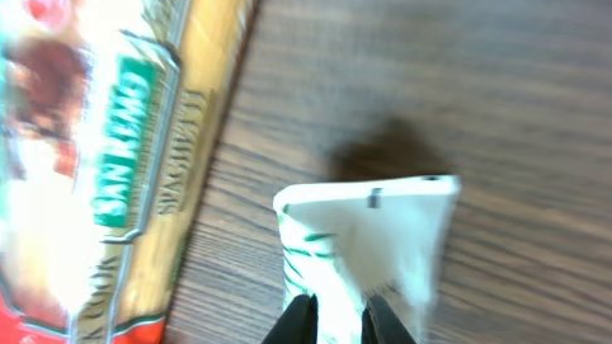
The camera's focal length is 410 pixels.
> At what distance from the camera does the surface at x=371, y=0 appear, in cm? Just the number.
15.3
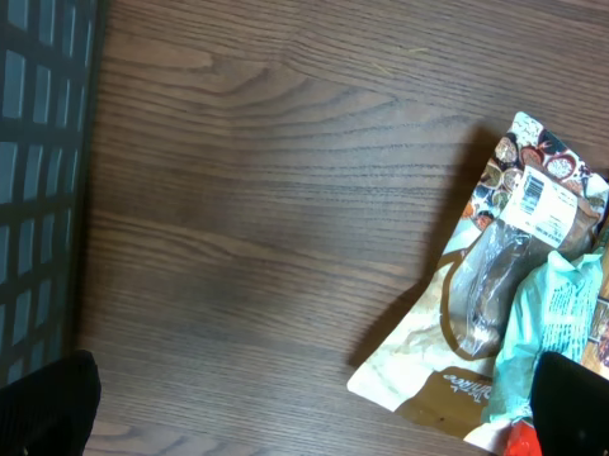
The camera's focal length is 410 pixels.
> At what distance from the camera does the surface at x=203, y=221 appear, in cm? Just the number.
30.1
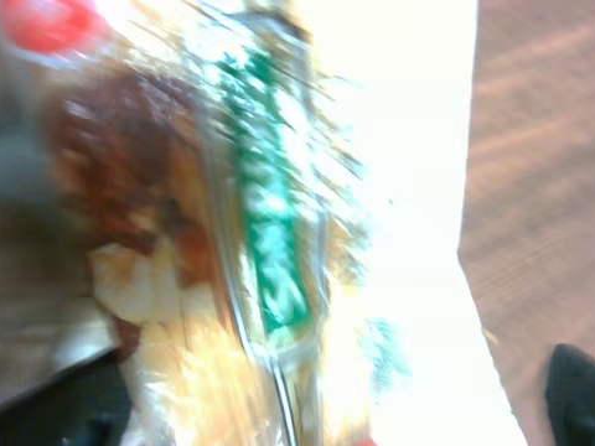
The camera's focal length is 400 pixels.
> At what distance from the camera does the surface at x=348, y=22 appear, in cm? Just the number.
13.9
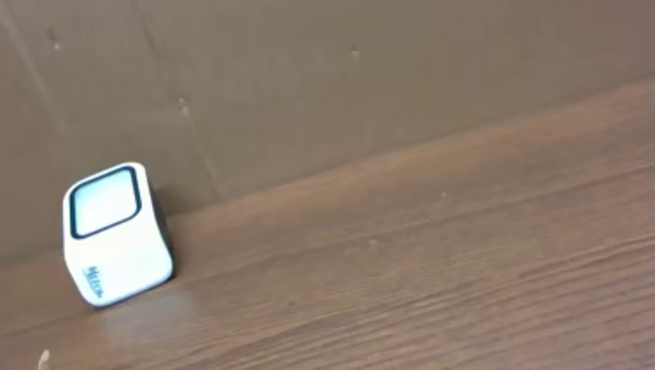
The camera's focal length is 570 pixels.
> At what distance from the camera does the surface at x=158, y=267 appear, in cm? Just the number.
52.1
